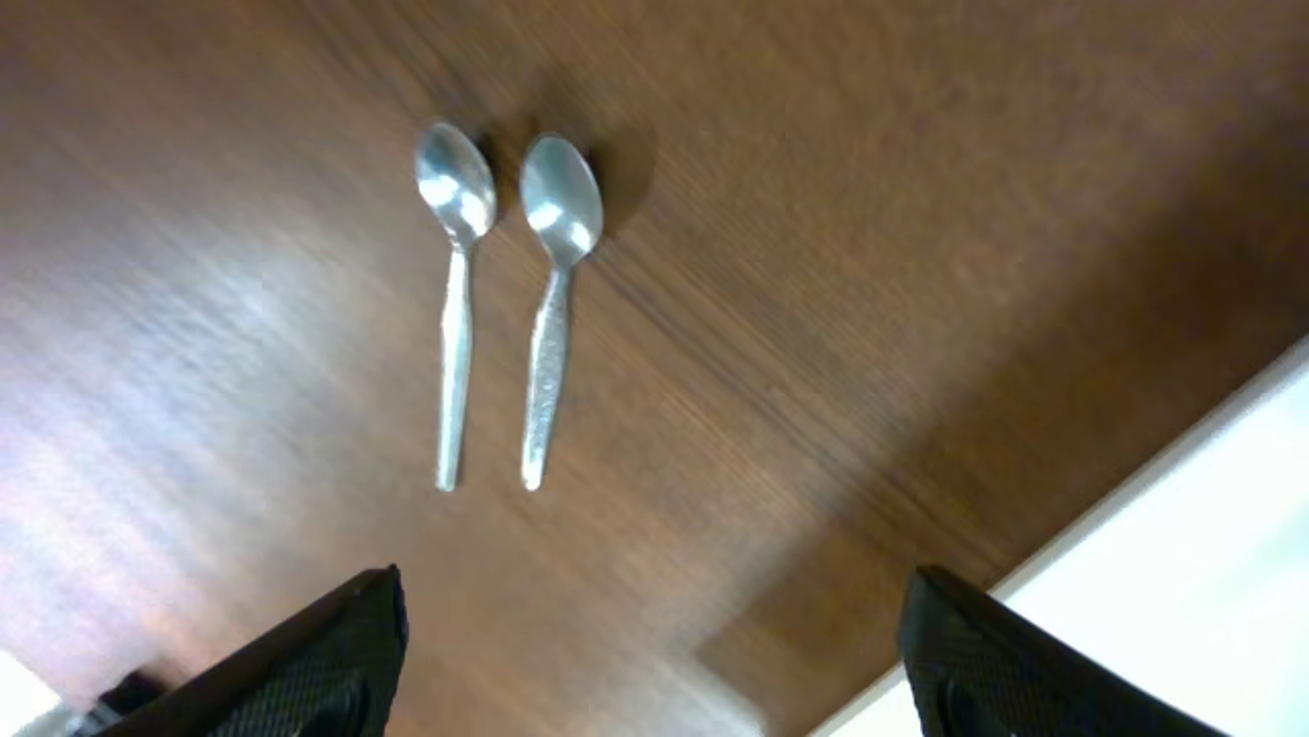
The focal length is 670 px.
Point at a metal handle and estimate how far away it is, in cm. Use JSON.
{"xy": [553, 316], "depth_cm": 23.8}
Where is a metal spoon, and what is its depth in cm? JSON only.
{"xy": [561, 193], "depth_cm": 20.9}
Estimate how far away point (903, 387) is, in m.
0.221
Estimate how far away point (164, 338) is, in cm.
27.5
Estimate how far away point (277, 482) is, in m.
0.284
